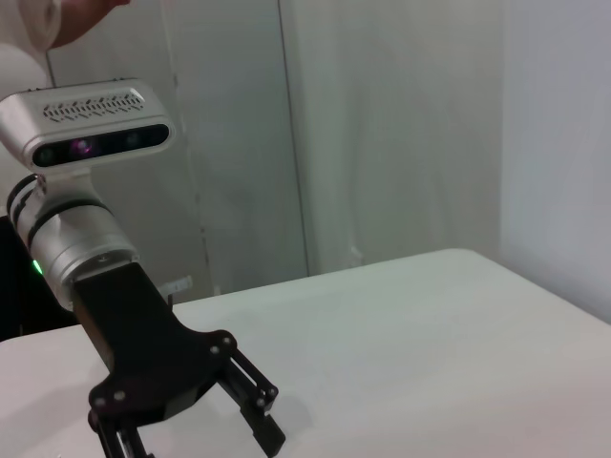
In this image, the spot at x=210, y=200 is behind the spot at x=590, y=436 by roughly 1.50 m.
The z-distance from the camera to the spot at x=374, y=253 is 1.44 m.
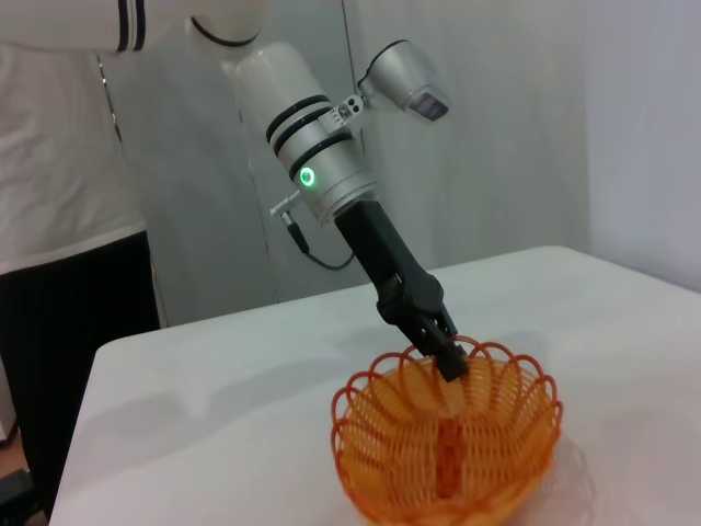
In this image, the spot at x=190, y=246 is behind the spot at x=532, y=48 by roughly 0.88 m.
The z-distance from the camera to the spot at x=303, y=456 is 0.48 m.
